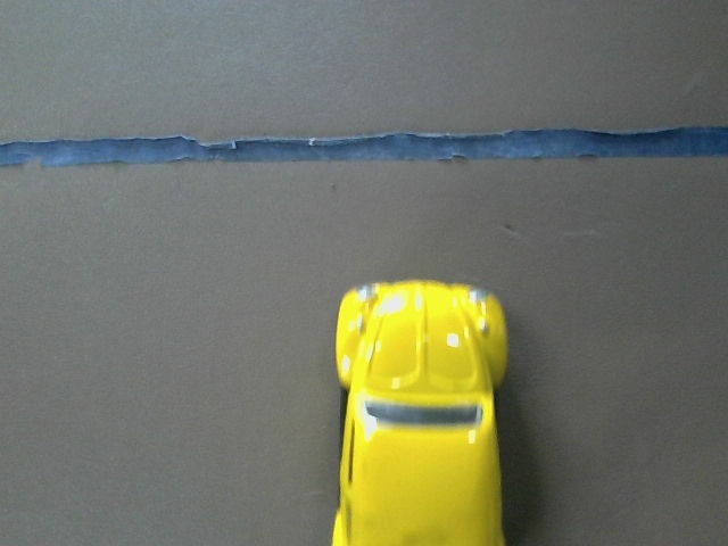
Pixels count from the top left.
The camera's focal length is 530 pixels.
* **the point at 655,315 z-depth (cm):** 16.3
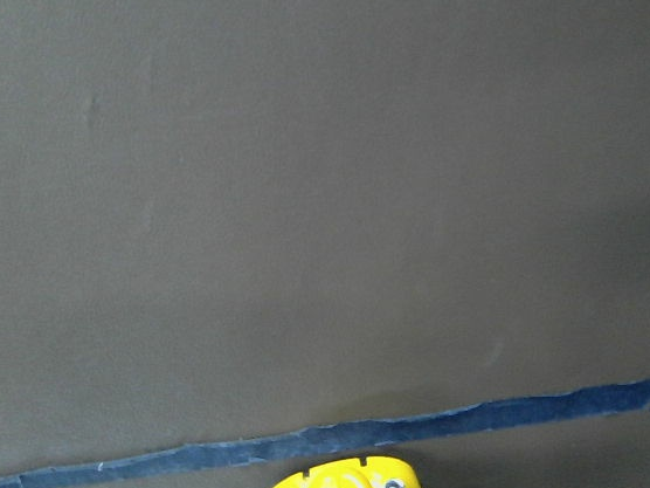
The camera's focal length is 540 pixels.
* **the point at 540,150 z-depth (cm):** 15.0
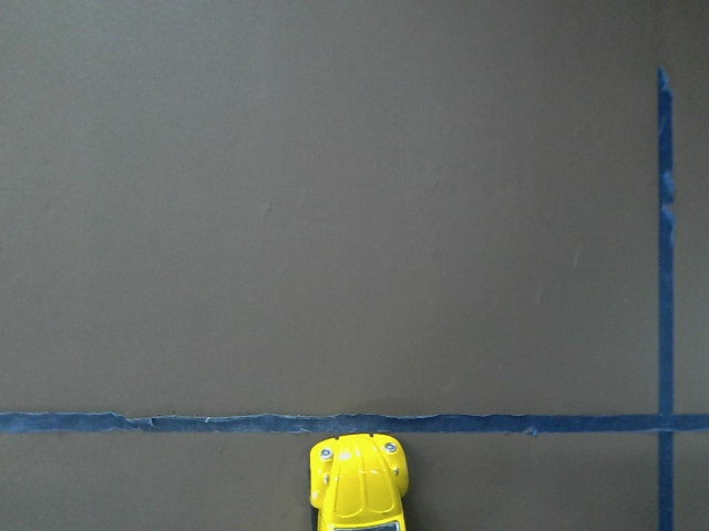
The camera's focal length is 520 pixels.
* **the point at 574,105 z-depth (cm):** 29.4
